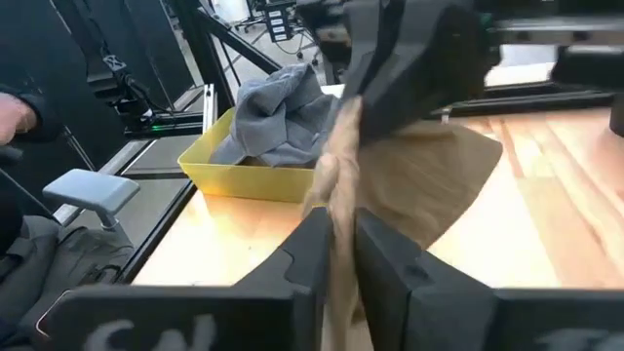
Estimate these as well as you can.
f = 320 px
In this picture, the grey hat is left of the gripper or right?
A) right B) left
B)
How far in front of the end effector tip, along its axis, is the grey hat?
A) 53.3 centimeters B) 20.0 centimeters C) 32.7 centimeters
C)
